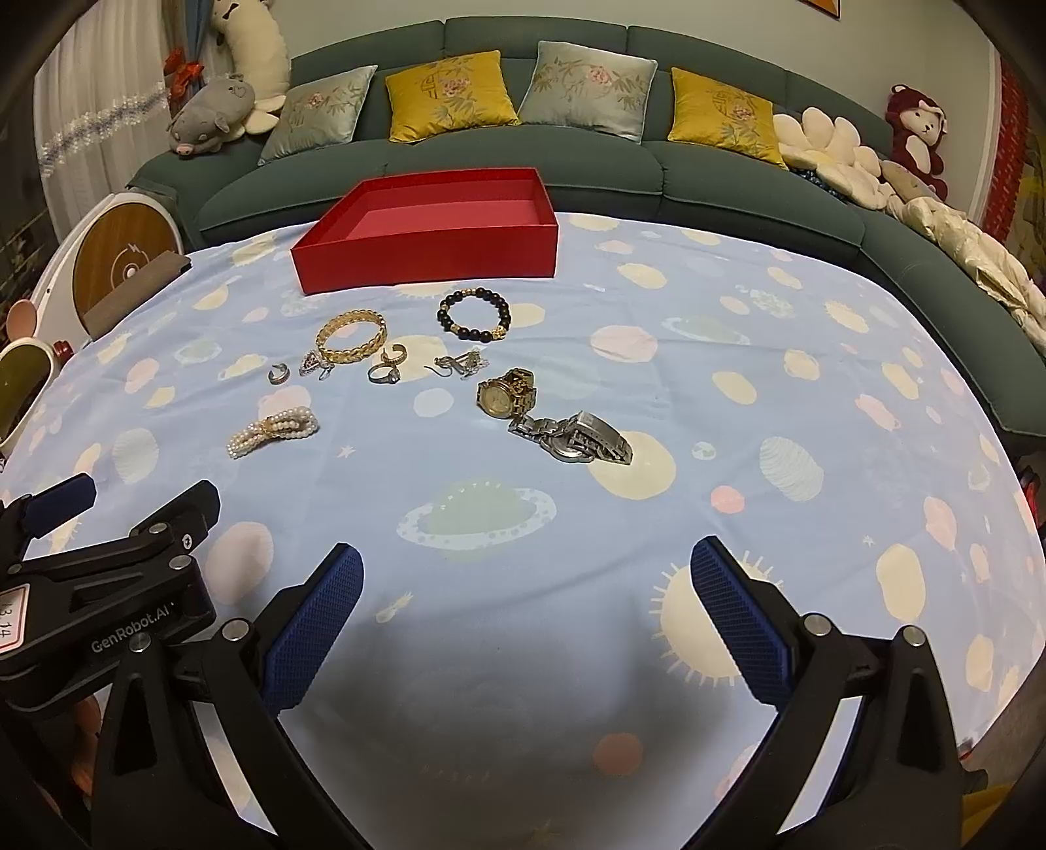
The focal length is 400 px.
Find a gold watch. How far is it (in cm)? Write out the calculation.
Position in the image: (510, 397)
Edge pixels: (477, 393), (535, 393)
Size in the image = 535 - 477 = 58 px
Physical size: about 3.3 cm
Depth = focal length * physical size / size in the image = 400 * 3.3 / 58 = 22.8 cm
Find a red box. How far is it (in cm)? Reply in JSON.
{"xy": [379, 243], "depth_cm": 30.1}
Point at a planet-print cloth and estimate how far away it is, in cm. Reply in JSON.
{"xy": [528, 677], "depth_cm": 13.7}
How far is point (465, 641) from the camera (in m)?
0.146
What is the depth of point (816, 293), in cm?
36.2
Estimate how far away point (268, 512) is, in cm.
18.2
